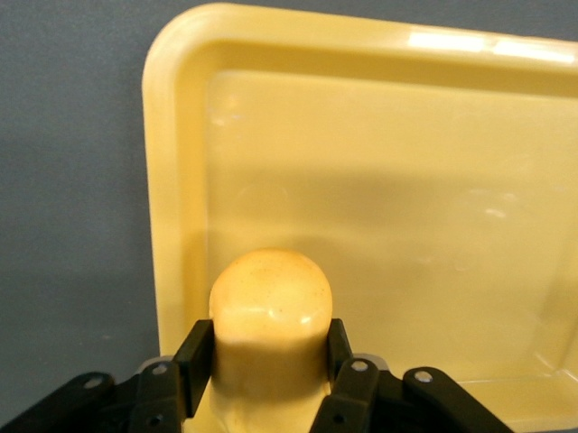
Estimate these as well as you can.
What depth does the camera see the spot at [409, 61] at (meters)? approx. 0.173 m
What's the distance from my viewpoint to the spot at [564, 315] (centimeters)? approx. 27.0 cm
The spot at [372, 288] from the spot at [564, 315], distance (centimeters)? approx. 16.4 cm
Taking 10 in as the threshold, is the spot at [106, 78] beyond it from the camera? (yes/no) no
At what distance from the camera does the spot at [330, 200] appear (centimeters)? approx. 21.0 cm
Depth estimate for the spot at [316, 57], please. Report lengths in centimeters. approx. 16.9 cm
